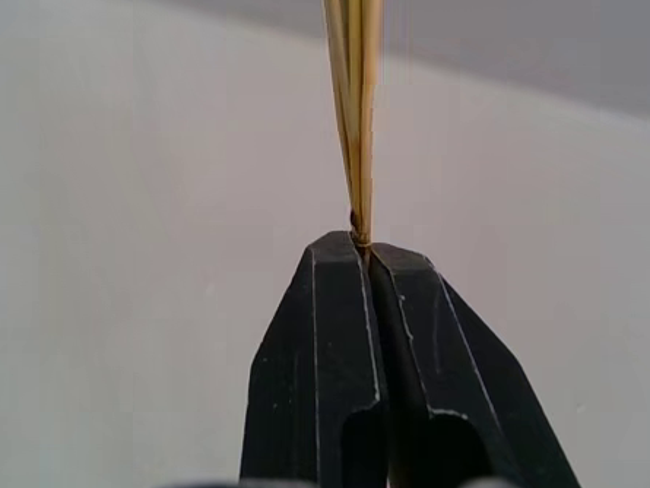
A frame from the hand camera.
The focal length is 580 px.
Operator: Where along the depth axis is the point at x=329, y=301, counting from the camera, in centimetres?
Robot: 7.2 cm.
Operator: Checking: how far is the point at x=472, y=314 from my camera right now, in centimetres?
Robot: 7.2 cm.
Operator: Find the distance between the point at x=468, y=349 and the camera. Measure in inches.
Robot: 2.7 in.
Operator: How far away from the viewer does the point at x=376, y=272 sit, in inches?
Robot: 3.2 in.
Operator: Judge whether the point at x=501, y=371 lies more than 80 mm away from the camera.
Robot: No.
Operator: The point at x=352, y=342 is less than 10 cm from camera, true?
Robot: Yes.
